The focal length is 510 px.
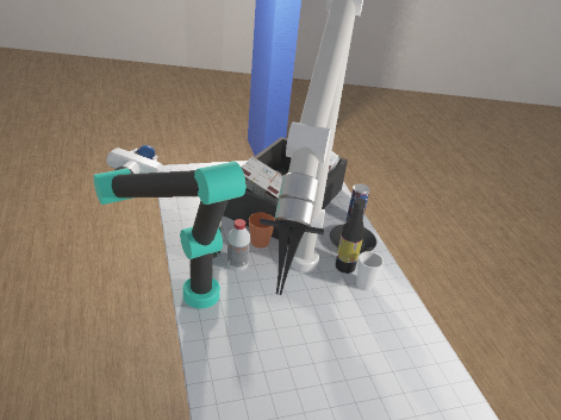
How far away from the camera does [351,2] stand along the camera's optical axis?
0.992 m

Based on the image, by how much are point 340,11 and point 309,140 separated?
28.2cm

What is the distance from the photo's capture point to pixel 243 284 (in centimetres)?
137.3

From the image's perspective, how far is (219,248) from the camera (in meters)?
1.211

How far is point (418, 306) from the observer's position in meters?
1.368

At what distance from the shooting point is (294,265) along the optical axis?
4.701ft

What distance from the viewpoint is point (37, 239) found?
2624 mm

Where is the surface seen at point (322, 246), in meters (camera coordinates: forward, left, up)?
(1.537, -0.126, -0.112)

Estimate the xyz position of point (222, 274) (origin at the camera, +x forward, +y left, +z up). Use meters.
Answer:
(1.399, 0.161, -0.178)

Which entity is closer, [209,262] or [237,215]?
[209,262]

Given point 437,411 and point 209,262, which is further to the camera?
point 209,262

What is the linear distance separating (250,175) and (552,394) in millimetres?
1644

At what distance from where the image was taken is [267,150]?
1.741 meters

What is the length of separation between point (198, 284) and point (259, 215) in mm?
332

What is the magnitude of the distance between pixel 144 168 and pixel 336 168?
0.640 metres

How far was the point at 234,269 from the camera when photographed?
55.67 inches

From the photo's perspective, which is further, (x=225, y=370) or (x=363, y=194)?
(x=363, y=194)
